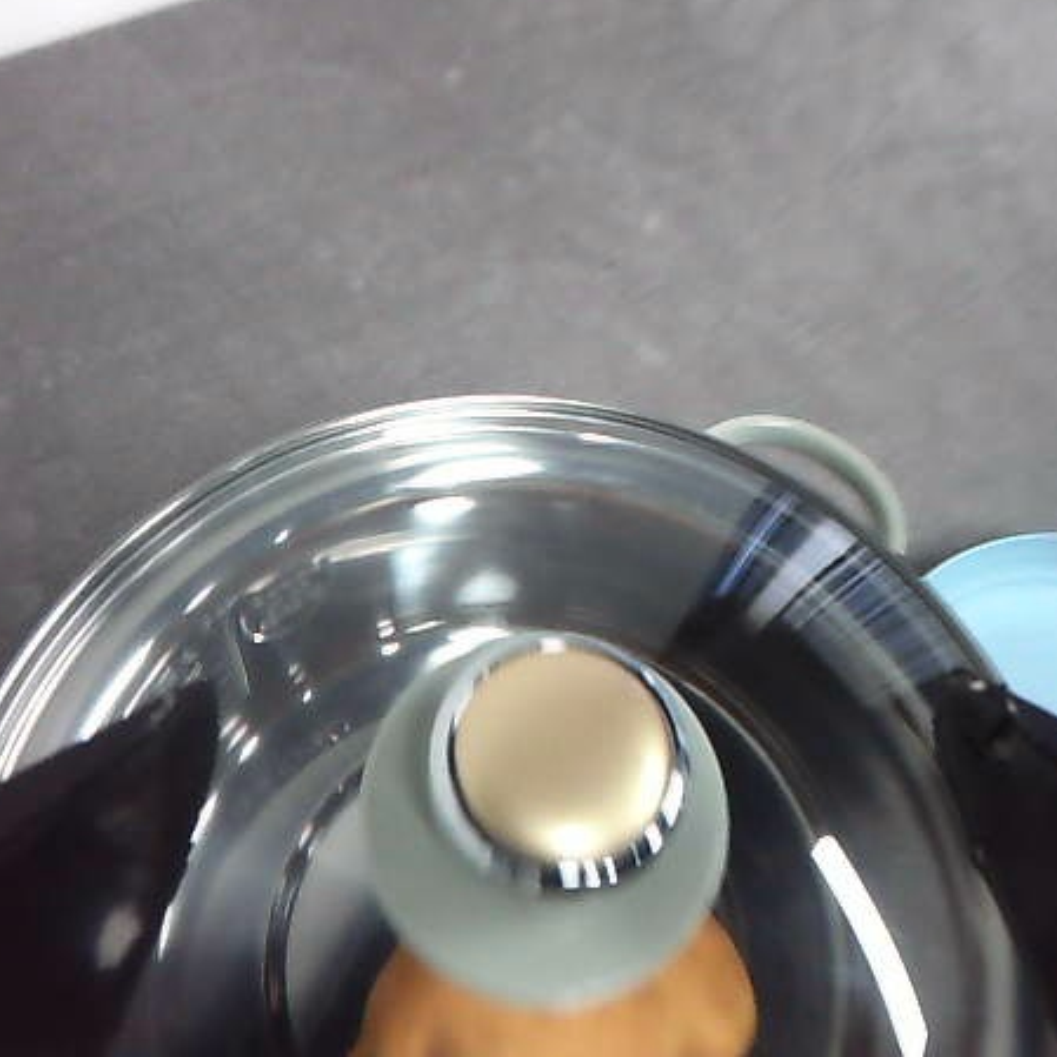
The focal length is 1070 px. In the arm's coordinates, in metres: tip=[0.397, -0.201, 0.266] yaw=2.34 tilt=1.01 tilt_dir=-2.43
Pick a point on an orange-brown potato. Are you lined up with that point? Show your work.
Orange-brown potato: pixel (693, 1011)
Going straight down, the gripper lands at: (549, 866)
Gap right in the image ≈ 0.040 m
Gap up in the image ≈ -0.004 m
Image right, in the arm's axes = (cos(yaw), sin(yaw)) = (cos(2.34), sin(2.34)) = (-0.696, 0.718)
Image up, in the arm's axes = (-sin(yaw), cos(yaw)) = (-0.718, -0.696)
Move = gap right × image right + gap up × image up = 0.040 × (-0.696, 0.718) + (-0.004) × (-0.718, -0.696) = (-0.025, 0.032) m
Goal = tip + move = (0.397, -0.201) + (-0.025, 0.032) = (0.372, -0.169) m
Length of the move = √((-0.025)² + 0.032²) = 0.041 m
Lined up (within 0.02 m)? 0.041 ≥ 0.02, so no
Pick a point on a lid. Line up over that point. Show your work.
Lid: pixel (394, 561)
Going straight down, the gripper lands at: (549, 866)
Gap right in the image ≈ -0.040 m
Gap up in the image ≈ 0.103 m
Image right, in the arm's axes = (cos(yaw), sin(yaw)) = (cos(2.34), sin(2.34)) = (-0.696, 0.718)
Image up, in the arm's axes = (-sin(yaw), cos(yaw)) = (-0.718, -0.696)
Move = gap right × image right + gap up × image up = -0.040 × (-0.696, 0.718) + 0.103 × (-0.718, -0.696) = (-0.046, -0.100) m
Goal = tip + move = (0.397, -0.201) + (-0.046, -0.100) = (0.351, -0.301) m
Length of the move = √((-0.046)² + (-0.100)²) = 0.110 m
Already lined up (within 0.02 m)? 0.110 ≥ 0.02, so no
